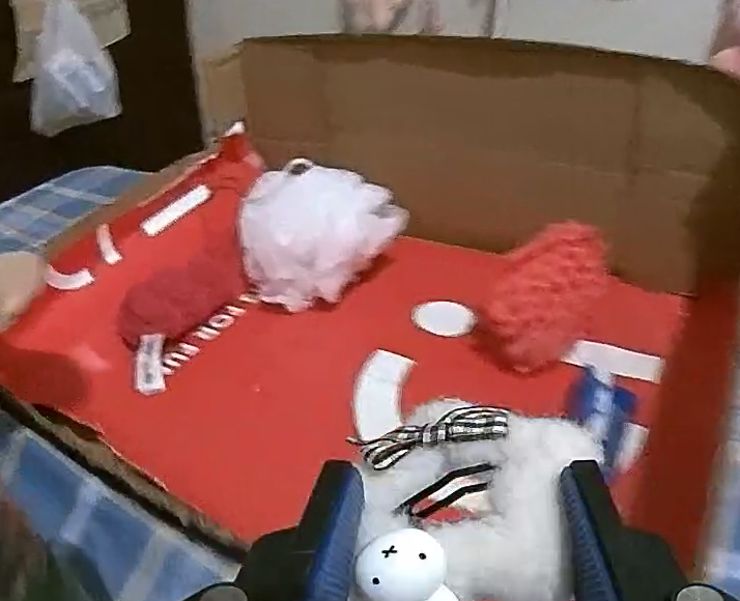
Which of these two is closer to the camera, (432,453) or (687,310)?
(432,453)

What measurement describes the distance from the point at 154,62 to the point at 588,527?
5.659ft

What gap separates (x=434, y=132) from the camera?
1.275ft

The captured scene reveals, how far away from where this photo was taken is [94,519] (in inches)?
9.73

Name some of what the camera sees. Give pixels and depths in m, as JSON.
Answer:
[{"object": "white fluffy pouch", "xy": [514, 537], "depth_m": 0.105}]

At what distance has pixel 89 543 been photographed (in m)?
0.24

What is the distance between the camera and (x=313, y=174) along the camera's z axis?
1.204 ft

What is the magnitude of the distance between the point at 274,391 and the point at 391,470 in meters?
0.19

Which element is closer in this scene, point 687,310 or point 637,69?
point 637,69

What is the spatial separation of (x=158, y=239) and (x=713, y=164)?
341mm

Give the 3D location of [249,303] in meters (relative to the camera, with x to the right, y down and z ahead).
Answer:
(-0.074, 0.001, 0.387)

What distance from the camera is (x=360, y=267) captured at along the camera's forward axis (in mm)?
375

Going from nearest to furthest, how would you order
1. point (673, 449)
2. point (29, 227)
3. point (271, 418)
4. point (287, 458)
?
point (673, 449), point (287, 458), point (271, 418), point (29, 227)

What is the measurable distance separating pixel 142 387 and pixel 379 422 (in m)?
0.13

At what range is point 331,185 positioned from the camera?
14.22 inches

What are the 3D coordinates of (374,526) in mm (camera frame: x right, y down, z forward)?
(0, 44, 119)

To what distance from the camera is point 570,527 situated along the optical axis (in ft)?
0.33

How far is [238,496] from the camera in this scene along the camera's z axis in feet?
0.84
